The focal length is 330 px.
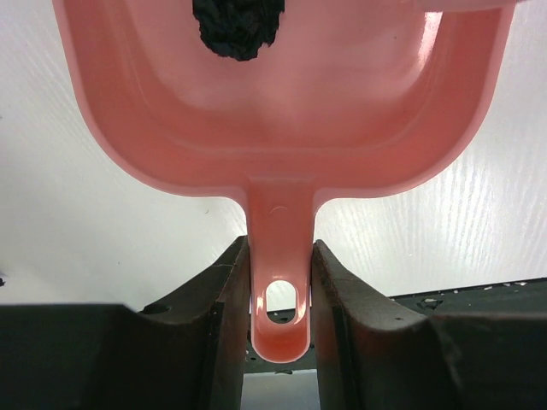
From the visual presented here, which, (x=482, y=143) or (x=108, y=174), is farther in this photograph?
(x=108, y=174)

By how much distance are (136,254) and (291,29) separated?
19.2 cm

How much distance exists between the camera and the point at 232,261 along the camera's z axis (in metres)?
0.111

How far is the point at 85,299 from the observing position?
0.296 m

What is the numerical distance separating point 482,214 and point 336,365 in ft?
0.594

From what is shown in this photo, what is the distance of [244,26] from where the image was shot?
0.397 feet

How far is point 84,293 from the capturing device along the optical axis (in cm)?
28.9

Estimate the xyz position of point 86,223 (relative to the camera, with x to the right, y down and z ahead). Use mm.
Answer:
(-130, 12, 226)

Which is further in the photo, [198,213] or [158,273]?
[158,273]

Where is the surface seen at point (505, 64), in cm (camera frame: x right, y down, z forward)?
(9.8, -6.0, 14.1)

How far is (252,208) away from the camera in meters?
0.128

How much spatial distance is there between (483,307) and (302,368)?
0.191 metres

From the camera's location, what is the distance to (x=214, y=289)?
0.088 meters

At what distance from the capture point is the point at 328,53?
5.22 inches

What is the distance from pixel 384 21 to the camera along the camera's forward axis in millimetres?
125

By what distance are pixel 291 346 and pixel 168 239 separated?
12.7 centimetres

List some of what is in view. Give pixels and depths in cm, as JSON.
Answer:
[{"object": "pink dustpan", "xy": [342, 120], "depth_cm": 14.2}]
